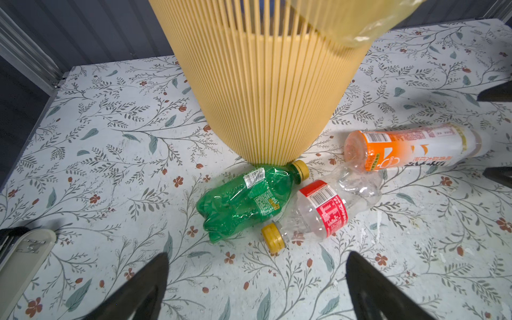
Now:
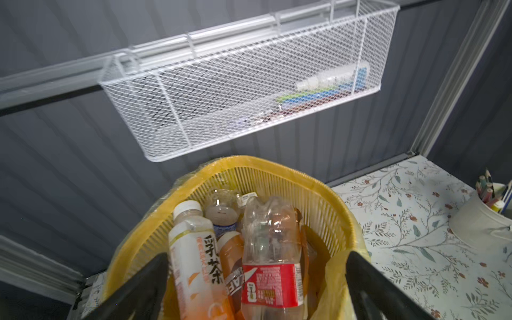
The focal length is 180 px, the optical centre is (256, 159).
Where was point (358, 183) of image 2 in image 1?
[407, 32]
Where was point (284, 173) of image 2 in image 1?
out of view
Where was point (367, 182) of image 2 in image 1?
[419, 33]
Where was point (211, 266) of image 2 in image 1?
out of view
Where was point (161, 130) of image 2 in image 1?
out of view
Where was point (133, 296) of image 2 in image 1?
on the gripper
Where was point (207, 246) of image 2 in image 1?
out of view
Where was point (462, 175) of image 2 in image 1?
out of view
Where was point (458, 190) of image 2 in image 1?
out of view
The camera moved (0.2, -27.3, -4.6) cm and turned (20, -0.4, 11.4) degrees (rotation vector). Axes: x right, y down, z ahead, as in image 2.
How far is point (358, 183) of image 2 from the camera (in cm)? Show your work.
Match in image 1: (407, 32)
Lens distortion: small, but non-square pixels can throw off triangulation
Estimated depth ≈ 59.4 cm
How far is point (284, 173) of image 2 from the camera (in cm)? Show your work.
Match in image 1: out of view, so can't triangulate
Estimated depth ≈ 27.9 cm
